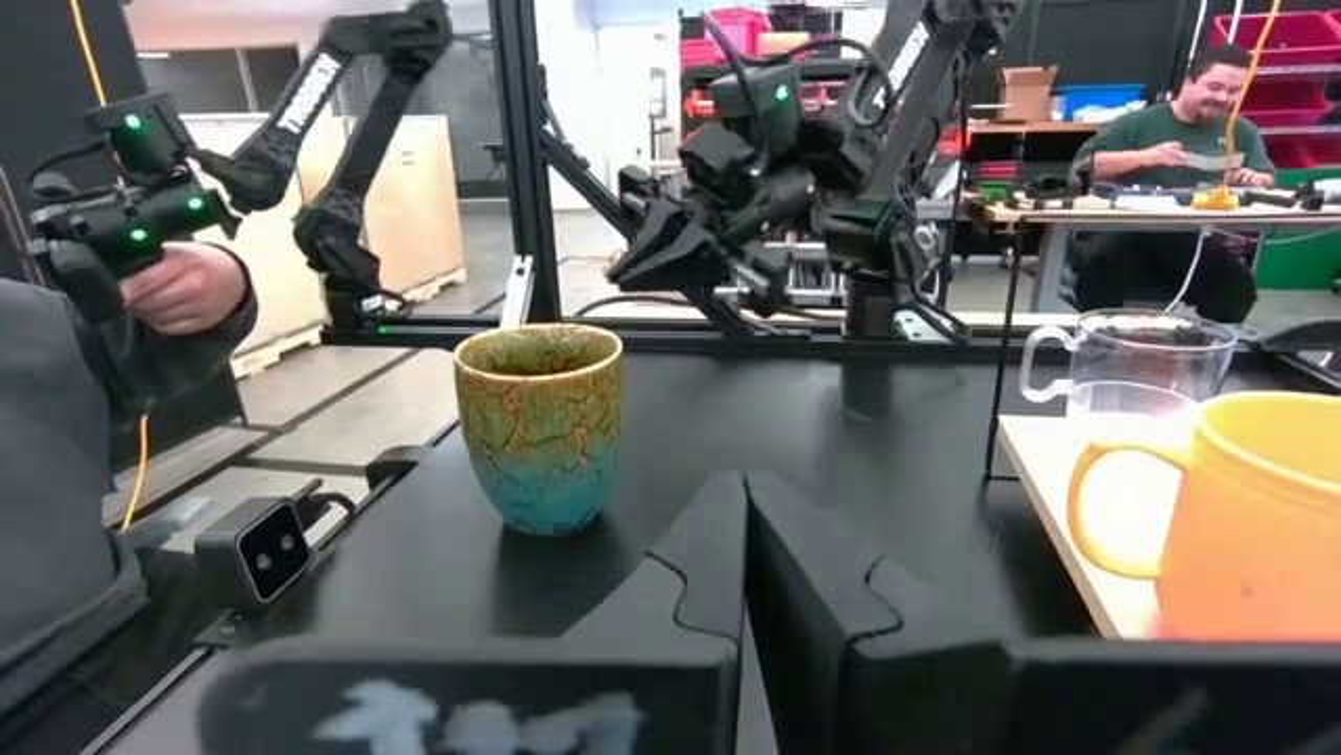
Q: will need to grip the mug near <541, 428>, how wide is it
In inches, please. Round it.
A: approximately 4in
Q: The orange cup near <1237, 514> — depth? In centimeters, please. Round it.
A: approximately 22cm
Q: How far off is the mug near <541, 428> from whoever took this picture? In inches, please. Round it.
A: approximately 15in
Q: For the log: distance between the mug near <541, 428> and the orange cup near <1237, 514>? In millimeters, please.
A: approximately 298mm
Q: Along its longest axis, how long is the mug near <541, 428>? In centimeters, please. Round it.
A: approximately 13cm
